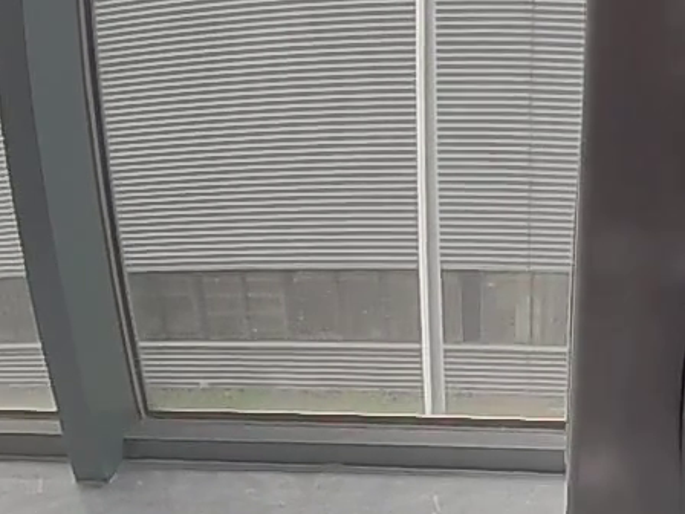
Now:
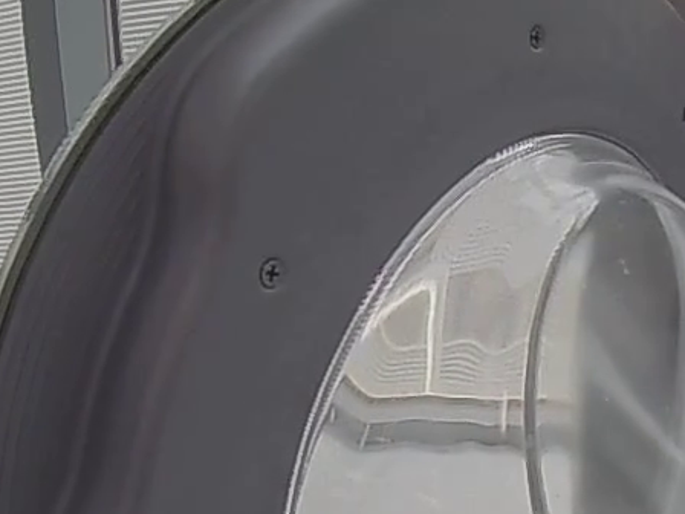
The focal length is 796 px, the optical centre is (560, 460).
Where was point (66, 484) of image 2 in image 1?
moved
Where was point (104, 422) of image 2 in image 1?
moved
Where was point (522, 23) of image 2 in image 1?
moved
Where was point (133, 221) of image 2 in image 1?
moved
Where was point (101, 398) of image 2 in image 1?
moved
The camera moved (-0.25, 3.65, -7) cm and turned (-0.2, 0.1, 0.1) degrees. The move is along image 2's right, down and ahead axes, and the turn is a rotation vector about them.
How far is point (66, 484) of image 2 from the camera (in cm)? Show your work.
In image 1: it moved, so can't triangulate
Depth ≈ 17.4 cm
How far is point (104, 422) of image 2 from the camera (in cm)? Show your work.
In image 1: it moved, so can't triangulate
Depth ≈ 17.5 cm
